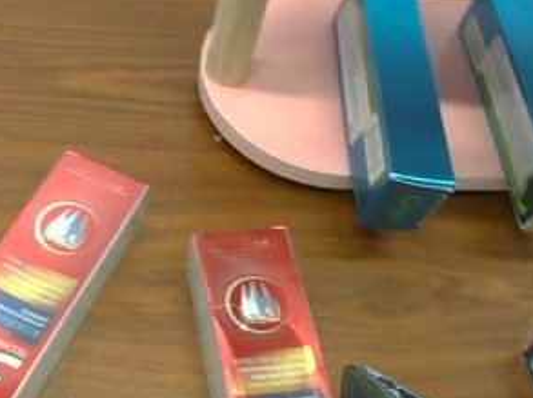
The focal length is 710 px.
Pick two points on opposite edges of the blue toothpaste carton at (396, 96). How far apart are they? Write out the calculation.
Actual size ≈ 6.2 cm
Endpoints: (342, 104), (437, 91)
Size in pixels = √((437 − 342)² + (104 − 91)²) = 96 px
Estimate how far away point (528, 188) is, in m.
0.274
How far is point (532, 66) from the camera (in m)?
0.461
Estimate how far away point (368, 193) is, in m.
0.424
